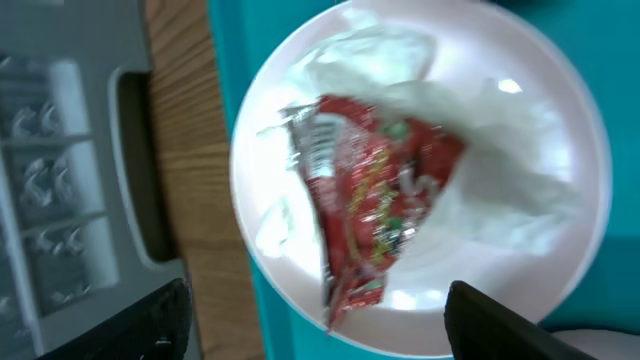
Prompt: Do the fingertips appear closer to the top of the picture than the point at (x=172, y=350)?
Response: Yes.

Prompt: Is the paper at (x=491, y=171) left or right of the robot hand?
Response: right

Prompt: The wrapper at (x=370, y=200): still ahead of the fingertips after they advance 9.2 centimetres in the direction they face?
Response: No.

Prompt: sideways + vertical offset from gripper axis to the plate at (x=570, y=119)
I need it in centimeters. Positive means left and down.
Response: [-10.7, -3.7]

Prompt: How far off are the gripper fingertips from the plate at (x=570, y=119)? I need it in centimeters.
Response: 13.0

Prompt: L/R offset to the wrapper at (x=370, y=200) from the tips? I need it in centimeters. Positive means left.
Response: -2.0

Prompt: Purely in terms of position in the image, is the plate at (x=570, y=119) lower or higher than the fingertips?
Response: Higher.

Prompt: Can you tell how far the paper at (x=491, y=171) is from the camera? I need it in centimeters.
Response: 15.7

